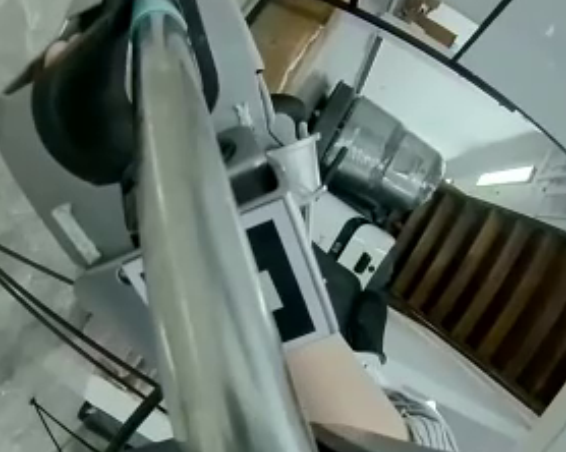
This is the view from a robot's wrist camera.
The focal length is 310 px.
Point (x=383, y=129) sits 2.23 m from the camera.
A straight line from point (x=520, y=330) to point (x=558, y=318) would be 0.32 m long.
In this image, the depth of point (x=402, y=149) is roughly 2.23 m.
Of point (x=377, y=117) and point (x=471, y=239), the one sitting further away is point (x=471, y=239).
